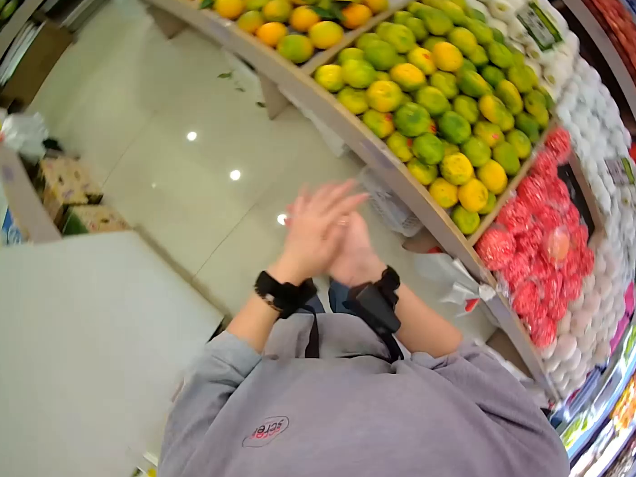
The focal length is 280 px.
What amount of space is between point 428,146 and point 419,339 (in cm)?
40.9

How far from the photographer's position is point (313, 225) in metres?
0.372

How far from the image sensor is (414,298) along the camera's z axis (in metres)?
0.334

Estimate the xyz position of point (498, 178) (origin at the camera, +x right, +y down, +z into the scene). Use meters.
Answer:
(0.436, -0.153, 0.558)

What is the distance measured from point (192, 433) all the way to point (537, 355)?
102.8cm

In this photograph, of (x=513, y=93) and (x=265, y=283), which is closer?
(x=265, y=283)

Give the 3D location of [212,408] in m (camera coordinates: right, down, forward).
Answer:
(-0.117, 0.185, 0.247)

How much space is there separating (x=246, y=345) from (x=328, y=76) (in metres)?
0.575

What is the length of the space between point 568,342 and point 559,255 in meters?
0.427

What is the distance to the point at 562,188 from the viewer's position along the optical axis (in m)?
0.587

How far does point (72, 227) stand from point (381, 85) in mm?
1262

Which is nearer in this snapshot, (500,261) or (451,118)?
(451,118)

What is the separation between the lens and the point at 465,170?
546 mm

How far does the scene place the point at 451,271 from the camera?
0.765m

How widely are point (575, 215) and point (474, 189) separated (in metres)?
0.462

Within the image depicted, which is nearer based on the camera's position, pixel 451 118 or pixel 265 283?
pixel 265 283

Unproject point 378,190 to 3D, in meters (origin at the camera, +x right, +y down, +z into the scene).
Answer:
(0.244, -0.196, 1.099)

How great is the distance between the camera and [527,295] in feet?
1.977

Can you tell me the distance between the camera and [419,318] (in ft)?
1.058

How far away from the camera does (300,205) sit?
405 mm

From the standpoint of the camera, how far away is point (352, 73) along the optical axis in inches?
20.73
